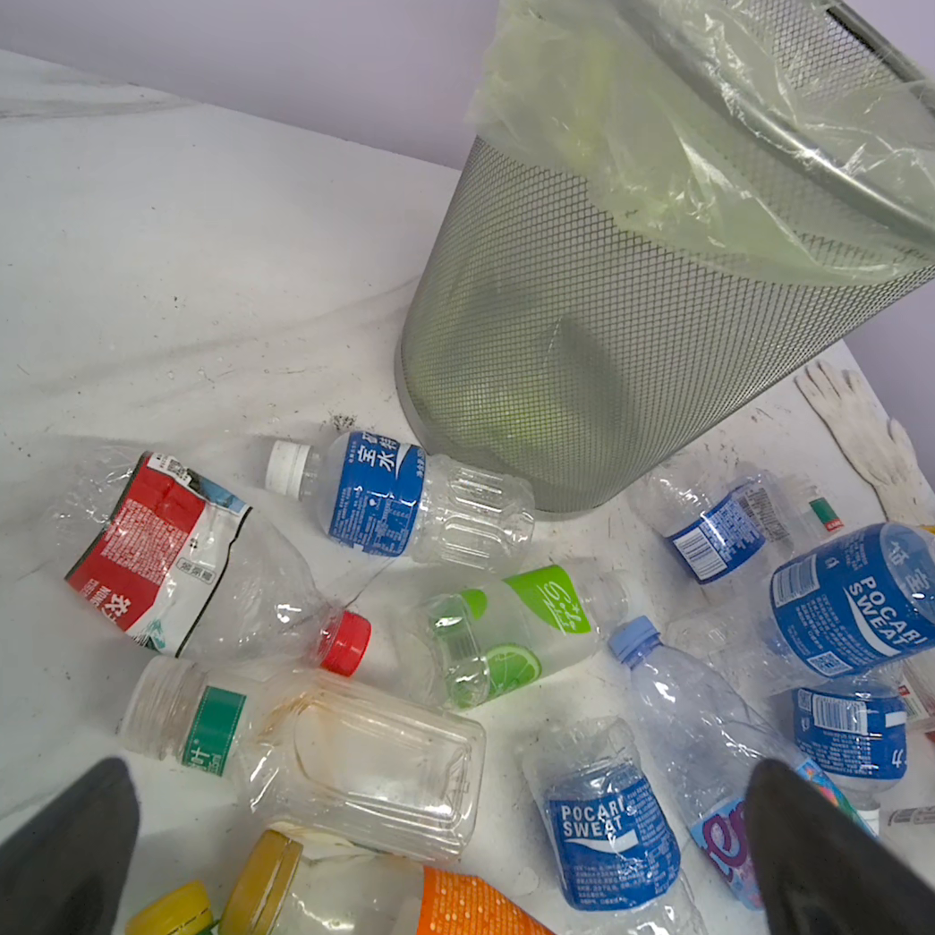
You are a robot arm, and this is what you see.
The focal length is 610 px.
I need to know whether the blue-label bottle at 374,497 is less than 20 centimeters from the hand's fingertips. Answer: No.
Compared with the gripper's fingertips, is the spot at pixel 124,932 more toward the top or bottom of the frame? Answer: Bottom.
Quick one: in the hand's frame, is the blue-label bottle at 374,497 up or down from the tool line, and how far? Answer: Down 8.6 centimeters.
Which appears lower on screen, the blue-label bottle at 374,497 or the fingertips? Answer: The fingertips.
